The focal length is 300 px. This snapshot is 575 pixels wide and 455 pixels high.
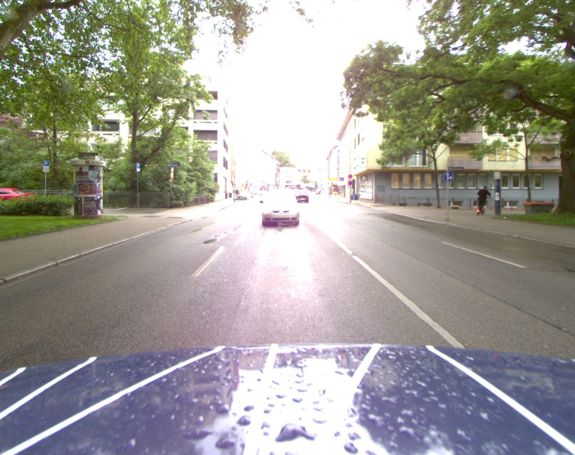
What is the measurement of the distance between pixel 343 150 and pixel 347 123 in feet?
30.8

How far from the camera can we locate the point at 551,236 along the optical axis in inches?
442

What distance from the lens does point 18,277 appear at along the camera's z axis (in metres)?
5.82

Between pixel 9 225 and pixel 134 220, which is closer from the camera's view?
pixel 9 225

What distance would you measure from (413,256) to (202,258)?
526cm

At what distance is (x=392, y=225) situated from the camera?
15.0 m

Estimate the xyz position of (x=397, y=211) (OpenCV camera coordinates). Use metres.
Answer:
(8.39, -1.36, 23.77)

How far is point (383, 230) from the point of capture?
501 inches

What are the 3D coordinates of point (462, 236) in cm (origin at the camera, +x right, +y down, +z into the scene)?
(650, 28, 1174)

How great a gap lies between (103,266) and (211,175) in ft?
112

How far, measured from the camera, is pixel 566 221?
13532mm

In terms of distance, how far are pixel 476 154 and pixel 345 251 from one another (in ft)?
88.0

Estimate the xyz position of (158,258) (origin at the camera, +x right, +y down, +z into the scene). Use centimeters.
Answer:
(-328, 77, 767)

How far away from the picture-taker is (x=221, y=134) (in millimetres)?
45135

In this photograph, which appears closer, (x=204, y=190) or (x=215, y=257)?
(x=215, y=257)

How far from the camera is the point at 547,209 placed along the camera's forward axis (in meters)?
17.3

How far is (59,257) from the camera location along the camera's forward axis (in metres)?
7.46

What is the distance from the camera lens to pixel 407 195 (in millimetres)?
35133

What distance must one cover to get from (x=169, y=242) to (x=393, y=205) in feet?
80.1

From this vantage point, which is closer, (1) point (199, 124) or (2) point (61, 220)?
(2) point (61, 220)

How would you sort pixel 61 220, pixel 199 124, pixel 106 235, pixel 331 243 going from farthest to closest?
1. pixel 199 124
2. pixel 61 220
3. pixel 106 235
4. pixel 331 243

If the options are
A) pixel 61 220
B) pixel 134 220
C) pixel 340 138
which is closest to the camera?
pixel 61 220

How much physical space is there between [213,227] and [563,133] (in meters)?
18.7
